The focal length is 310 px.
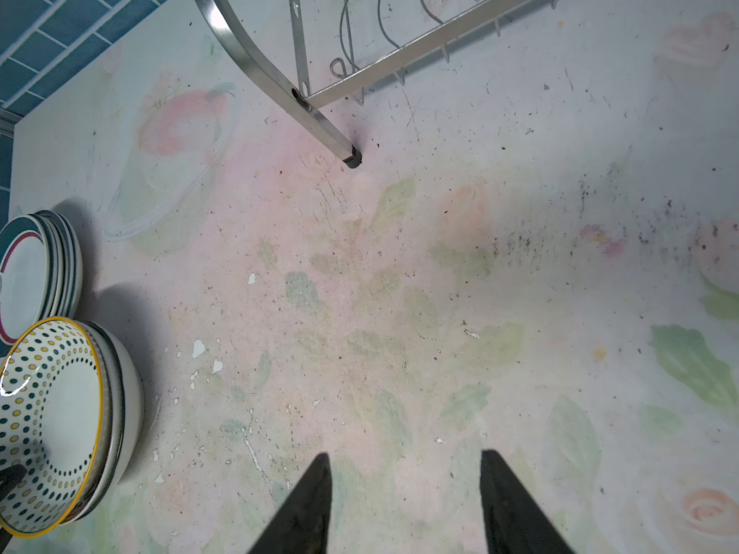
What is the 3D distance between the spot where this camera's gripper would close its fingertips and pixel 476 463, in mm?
155

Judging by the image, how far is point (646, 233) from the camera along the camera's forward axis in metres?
0.184

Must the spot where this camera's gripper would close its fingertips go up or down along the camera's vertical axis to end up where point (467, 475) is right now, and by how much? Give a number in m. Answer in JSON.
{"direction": "down", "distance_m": 0.080}

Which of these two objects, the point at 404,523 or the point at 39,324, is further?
the point at 39,324

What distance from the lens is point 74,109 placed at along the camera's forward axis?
22.38 inches

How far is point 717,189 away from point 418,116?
211 millimetres

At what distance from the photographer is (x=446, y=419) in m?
0.227

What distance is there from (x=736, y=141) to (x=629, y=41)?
92 mm

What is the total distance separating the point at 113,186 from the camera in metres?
0.485

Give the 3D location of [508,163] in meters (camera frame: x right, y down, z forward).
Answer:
(0.106, -0.080, 0.230)

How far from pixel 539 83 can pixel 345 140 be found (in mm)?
156

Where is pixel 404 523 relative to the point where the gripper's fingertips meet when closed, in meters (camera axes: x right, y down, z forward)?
(0.018, 0.122, 0.138)

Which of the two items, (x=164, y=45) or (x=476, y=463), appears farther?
(x=164, y=45)

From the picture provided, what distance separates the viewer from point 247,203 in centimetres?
35.6

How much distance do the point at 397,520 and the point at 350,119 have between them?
0.325m

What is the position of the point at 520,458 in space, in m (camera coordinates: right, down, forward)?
(0.104, 0.116, 0.200)

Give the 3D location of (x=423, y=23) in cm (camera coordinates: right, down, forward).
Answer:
(5.0, -21.0, 28.0)

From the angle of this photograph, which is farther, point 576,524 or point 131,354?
point 131,354

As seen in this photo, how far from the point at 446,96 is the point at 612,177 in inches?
5.54

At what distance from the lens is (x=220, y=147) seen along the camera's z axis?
1.274 ft

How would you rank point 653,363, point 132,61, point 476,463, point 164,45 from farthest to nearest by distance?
point 132,61 > point 164,45 > point 476,463 > point 653,363

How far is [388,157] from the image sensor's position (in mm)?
280

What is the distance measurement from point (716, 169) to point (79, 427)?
2.168ft

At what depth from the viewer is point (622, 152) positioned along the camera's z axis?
0.642 ft

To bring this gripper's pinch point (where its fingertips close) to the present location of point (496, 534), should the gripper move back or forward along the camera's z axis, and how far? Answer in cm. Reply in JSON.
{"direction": "back", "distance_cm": 2.0}

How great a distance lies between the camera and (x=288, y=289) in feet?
1.029

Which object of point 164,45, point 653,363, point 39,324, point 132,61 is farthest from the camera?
point 132,61
